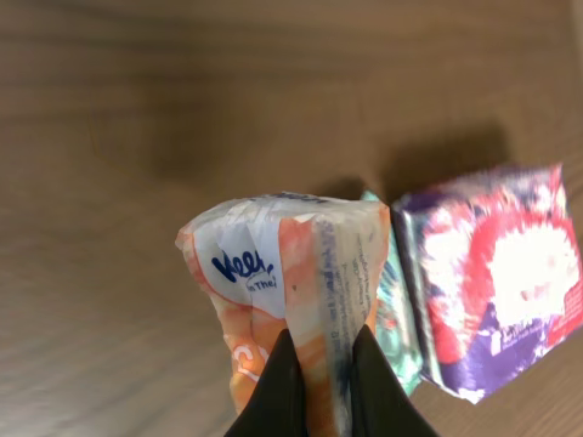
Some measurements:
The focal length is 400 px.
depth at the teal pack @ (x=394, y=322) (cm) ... 20.6
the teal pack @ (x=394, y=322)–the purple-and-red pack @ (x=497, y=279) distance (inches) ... 2.7
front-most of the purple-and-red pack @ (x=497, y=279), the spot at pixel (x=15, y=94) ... spot at pixel (x=15, y=94)
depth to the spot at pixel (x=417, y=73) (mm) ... 275
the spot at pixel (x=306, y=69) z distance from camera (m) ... 0.237
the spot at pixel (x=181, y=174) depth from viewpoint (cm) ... 20.6
